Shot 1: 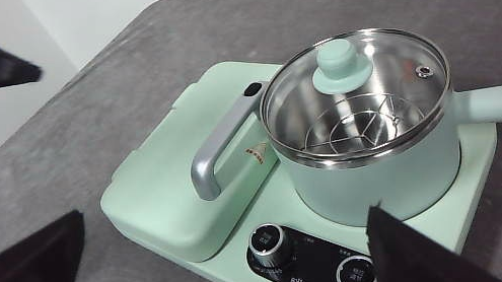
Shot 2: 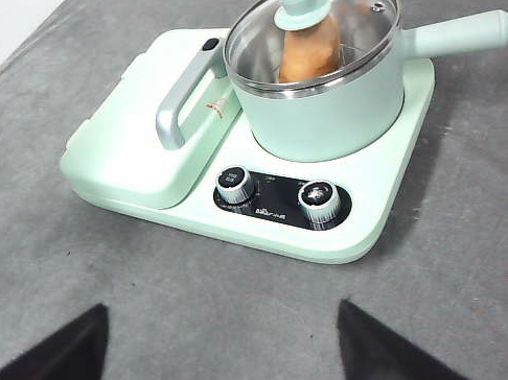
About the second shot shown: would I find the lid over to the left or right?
Right.
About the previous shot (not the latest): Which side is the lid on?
Right.
